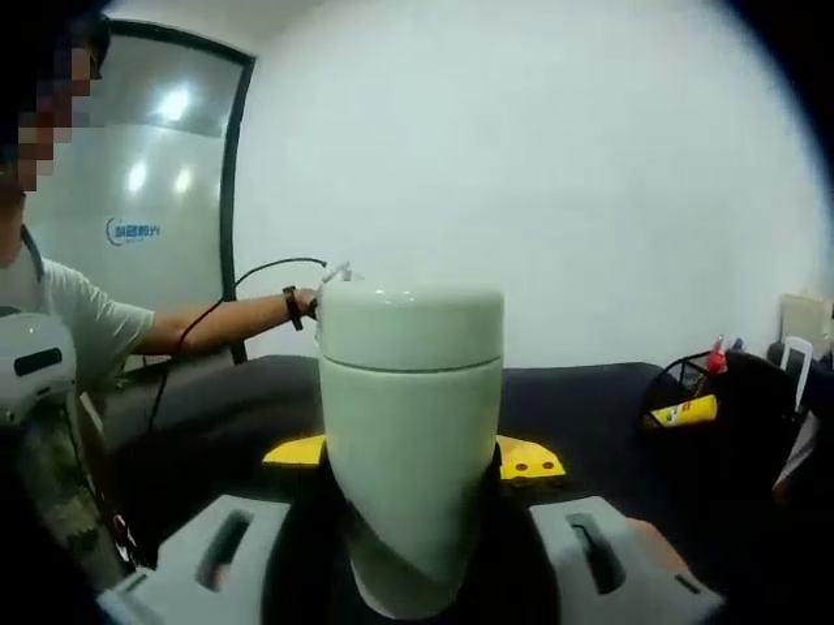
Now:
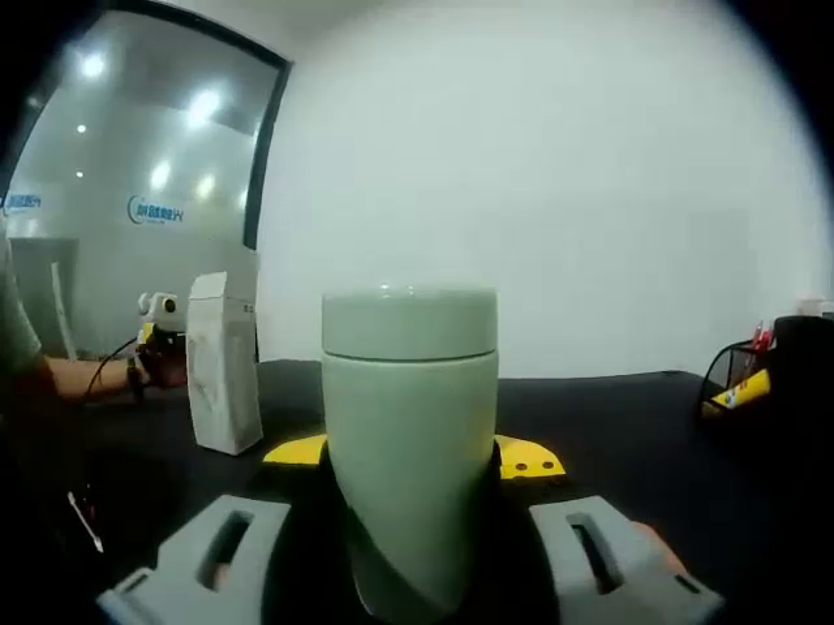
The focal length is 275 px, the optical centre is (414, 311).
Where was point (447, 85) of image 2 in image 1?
[406, 75]
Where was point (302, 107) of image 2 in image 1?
[267, 104]
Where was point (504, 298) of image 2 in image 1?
hidden
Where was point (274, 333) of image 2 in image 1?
hidden
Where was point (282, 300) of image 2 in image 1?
hidden
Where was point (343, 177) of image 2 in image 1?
[308, 177]
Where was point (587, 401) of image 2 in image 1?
[538, 398]
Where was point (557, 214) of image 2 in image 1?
[516, 208]
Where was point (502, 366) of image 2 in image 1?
hidden
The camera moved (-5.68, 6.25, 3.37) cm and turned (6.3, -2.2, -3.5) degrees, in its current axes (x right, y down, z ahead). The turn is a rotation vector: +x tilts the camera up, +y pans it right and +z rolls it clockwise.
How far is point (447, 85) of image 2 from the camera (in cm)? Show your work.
In image 1: (406, 75)
Lens distortion: too large to triangulate
Estimated depth ≈ 60.6 cm
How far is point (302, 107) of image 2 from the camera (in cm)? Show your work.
In image 1: (267, 104)
Lens distortion: too large to triangulate
Estimated depth ≈ 87.2 cm
